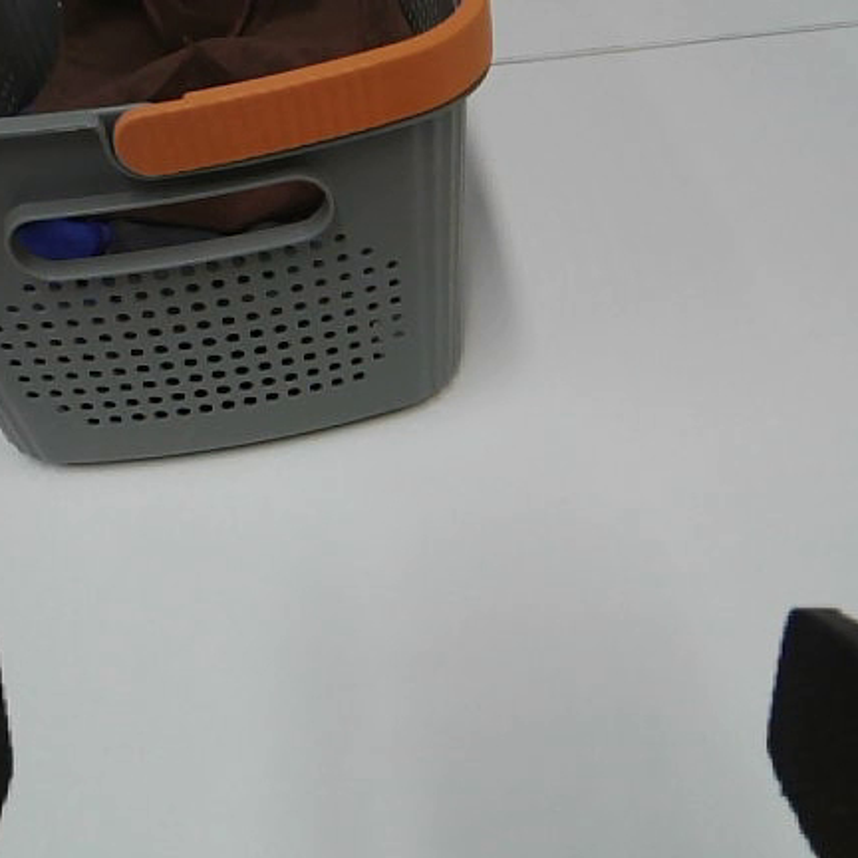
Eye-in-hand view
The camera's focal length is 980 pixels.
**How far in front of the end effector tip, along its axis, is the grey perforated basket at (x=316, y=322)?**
30.7 centimetres

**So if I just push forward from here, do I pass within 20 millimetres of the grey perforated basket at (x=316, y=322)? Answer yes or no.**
no

